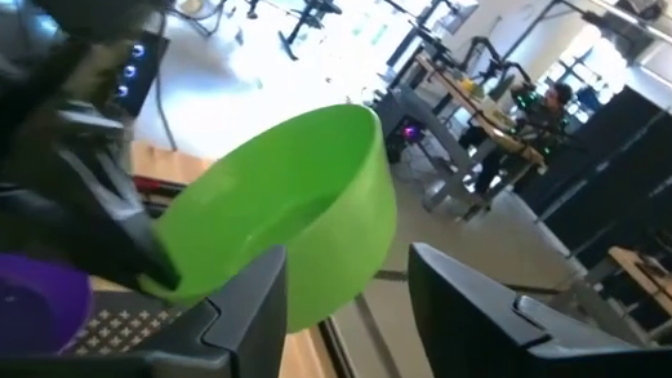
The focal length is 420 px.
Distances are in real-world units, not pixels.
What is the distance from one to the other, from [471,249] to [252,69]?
2499 millimetres

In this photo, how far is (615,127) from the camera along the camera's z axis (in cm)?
465.6

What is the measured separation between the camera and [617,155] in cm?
463.7

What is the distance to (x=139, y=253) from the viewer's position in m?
0.163

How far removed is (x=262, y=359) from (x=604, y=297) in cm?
327.0

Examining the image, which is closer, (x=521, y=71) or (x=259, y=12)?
(x=521, y=71)

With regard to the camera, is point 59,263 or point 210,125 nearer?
point 59,263

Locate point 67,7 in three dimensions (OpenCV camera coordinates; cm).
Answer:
(-8.7, -5.9, 13.2)

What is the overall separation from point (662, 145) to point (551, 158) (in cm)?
137.5

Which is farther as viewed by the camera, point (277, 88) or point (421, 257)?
point (277, 88)

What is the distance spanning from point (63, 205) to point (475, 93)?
12.302ft

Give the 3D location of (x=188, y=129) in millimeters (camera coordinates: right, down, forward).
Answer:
(-880, -354, 2475)

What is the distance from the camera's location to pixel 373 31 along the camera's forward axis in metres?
4.844

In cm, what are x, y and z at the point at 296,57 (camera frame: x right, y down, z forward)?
(-45.7, -147.8, 473.3)

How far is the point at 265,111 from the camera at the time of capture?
3.302m

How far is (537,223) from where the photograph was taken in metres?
5.222

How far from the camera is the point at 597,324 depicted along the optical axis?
275.0cm

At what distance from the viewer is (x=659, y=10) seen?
4.356 m

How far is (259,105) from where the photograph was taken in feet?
10.906

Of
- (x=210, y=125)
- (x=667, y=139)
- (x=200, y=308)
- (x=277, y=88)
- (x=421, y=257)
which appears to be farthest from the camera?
(x=667, y=139)

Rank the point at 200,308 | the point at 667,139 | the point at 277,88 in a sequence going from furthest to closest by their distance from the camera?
the point at 667,139 → the point at 277,88 → the point at 200,308

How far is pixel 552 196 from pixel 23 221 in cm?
557.6

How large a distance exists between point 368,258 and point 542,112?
399.7 centimetres
